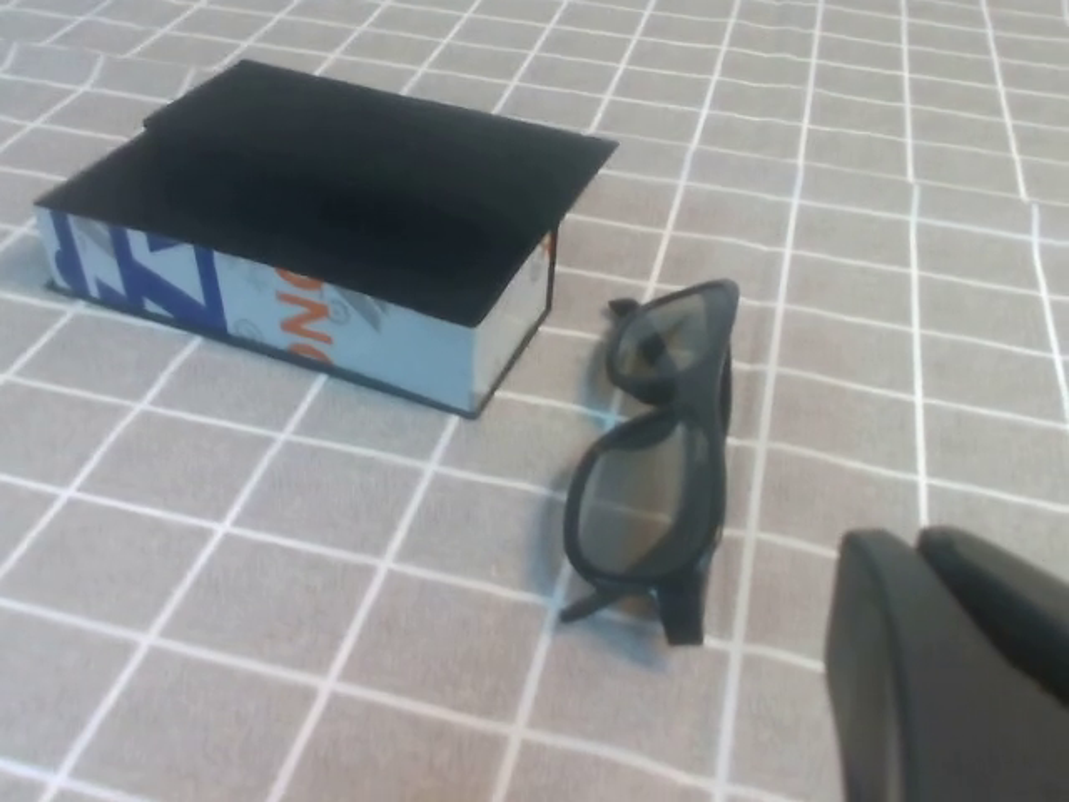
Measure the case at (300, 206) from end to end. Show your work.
Real size: about 17.0 cm
Endpoints: (116, 149), (553, 284)
Apparent size = sqrt((553 - 116)^2 + (284 - 149)^2) = 457 px
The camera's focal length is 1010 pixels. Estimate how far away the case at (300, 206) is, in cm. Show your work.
Distance from the camera = focal length * real size / apparent size = 1010 * 17.0 / 457 = 37.6 cm
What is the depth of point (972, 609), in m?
0.095
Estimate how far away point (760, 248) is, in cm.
41.5
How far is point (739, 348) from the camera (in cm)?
36.5
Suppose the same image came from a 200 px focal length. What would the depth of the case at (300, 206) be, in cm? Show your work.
Distance from the camera = focal length * real size / apparent size = 200 * 17.0 / 457 = 7.4 cm
